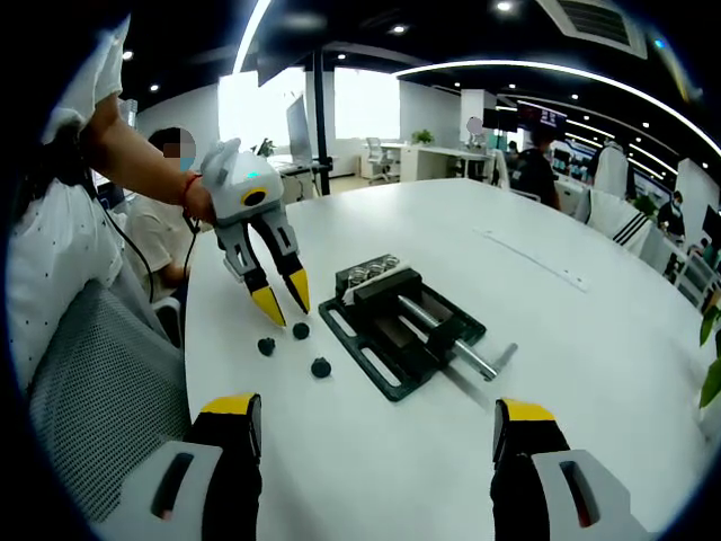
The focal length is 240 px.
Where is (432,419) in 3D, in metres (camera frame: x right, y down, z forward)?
(0.052, 0.113, 0.172)

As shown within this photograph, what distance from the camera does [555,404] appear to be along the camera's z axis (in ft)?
0.52

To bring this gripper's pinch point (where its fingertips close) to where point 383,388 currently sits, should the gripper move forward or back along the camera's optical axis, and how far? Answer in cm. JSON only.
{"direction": "forward", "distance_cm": 7.2}

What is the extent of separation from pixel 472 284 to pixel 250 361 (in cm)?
30.0

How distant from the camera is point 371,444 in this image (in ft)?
0.52

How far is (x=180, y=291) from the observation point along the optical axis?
0.66 meters

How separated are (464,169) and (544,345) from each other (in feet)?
10.90

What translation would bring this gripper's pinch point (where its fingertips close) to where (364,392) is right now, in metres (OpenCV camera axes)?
(-0.008, 0.034, 0.072)

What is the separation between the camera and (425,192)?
2.386 feet

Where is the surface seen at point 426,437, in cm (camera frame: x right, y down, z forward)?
(4.5, 12.2, 15.9)

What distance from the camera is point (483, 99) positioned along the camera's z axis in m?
2.90

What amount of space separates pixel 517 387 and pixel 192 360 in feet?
1.17

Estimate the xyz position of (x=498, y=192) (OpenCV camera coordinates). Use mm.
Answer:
(503, -360, 788)

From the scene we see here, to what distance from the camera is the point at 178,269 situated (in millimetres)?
662

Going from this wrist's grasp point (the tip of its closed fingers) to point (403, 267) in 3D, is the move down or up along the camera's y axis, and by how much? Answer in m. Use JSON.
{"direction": "up", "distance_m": 0.081}

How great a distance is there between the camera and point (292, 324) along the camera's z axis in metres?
0.27

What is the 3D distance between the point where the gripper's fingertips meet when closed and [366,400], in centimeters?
7.6

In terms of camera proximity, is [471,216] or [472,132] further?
[472,132]

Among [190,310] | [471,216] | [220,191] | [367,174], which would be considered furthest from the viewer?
[367,174]

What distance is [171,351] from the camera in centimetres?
21.4

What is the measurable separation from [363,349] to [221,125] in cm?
394.8

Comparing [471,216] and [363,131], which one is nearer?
[471,216]

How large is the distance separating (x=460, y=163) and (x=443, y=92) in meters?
2.35

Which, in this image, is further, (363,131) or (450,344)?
(363,131)

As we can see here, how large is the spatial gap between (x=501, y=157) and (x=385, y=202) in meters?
1.77

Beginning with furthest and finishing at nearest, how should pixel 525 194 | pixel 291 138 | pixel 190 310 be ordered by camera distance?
pixel 525 194 > pixel 291 138 > pixel 190 310

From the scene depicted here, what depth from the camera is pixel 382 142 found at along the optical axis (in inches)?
154.55
